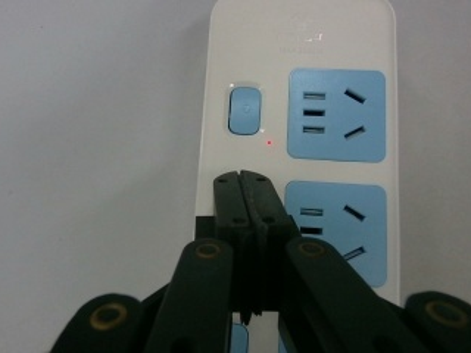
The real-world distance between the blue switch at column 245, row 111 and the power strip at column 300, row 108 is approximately 2.1 cm.
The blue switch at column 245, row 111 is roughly 1.1 cm across.
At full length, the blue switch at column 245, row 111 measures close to 1.9 cm.
